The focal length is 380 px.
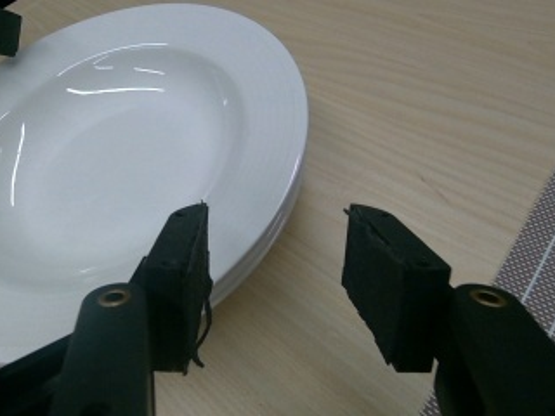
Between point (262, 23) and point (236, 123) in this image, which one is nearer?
point (236, 123)

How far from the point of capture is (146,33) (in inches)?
9.27

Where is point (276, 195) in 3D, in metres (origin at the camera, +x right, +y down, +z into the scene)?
(-0.001, -0.006, 0.161)

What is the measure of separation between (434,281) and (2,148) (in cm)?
24.1

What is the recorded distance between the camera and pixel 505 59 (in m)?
0.250

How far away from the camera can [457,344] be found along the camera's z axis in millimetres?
68

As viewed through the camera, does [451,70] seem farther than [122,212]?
Yes

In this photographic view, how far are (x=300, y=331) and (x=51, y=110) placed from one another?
201mm

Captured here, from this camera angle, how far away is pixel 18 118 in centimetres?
21.8

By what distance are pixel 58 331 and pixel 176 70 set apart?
161 millimetres

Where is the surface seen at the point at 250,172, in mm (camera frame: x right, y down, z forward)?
(-13, -16, 175)

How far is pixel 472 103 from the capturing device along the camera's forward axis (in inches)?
9.15

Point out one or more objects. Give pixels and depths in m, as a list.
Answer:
- plates (94, 137): 0.233 m

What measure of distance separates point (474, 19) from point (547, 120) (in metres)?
0.100

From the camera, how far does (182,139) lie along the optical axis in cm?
22.4

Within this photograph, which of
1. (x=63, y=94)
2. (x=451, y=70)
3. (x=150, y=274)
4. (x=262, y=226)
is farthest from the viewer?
(x=451, y=70)

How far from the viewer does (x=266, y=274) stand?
0.613 feet

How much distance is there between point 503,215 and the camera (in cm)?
19.1
